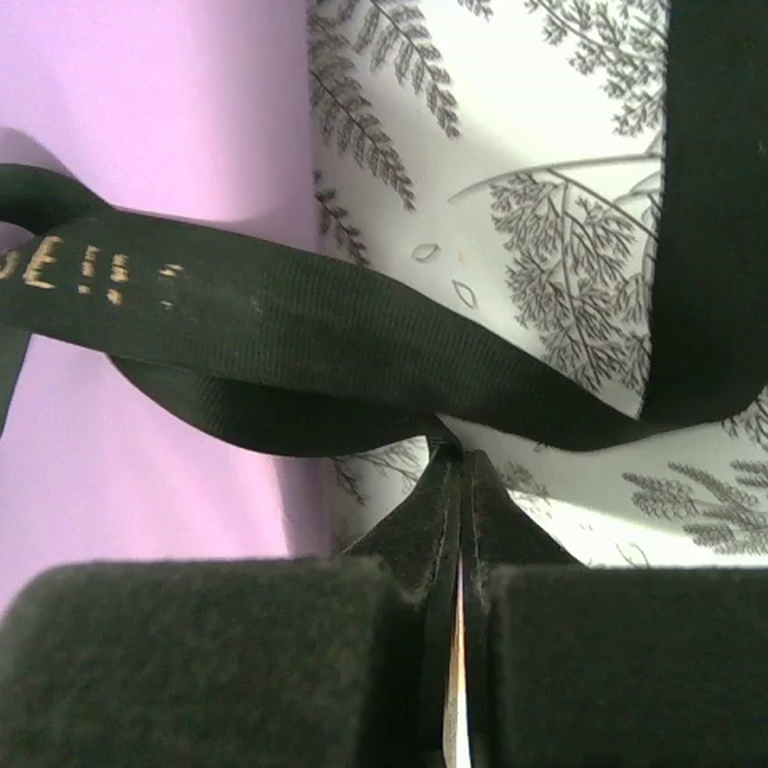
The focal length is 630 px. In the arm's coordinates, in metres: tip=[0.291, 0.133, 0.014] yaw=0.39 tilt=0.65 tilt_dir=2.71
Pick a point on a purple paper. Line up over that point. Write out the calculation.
Purple paper: pixel (172, 104)
Going straight down, the gripper lands at: (469, 458)
Offset right in the picture ~ -0.055 m
Offset up in the picture ~ 0.078 m
Picture right, in the arm's axes = (cos(yaw), sin(yaw)) = (cos(0.39), sin(0.39)) = (0.925, 0.380)
Picture up, in the arm's axes = (-sin(yaw), cos(yaw)) = (-0.380, 0.925)
Move = offset right * picture right + offset up * picture up = -0.055 * (0.925, 0.380) + 0.078 * (-0.380, 0.925) = (-0.081, 0.051) m
Target = tip + move = (0.291, 0.133) + (-0.081, 0.051) = (0.210, 0.184) m
Length of the move = sqrt((-0.081)**2 + 0.051**2) = 0.096 m
Lined up to begin with (within 0.02 m)? 0.096 >= 0.02, so no
